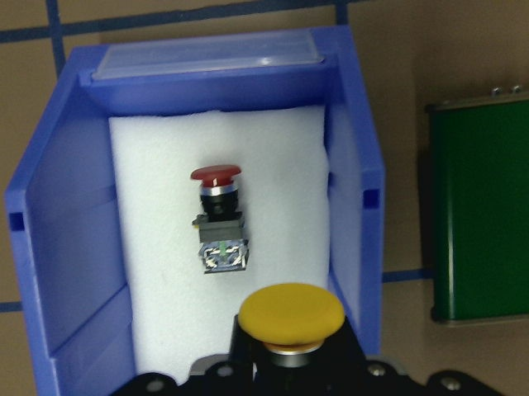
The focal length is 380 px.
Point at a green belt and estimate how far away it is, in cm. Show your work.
Pixel: (479, 206)
Opposite edges: (478, 99), (483, 317)
Size in the image = √((483 - 478)² + (317 - 99)²) = 218 px
Physical size ≈ 16.1 cm
Distance from the camera = focal length · physical size / size in the image = 380 · 16.1 / 218 = 28.1 cm
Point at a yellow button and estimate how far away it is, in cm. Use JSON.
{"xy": [292, 313], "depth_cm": 13.7}
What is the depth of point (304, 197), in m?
0.313
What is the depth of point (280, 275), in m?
0.324
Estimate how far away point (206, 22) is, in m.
0.323
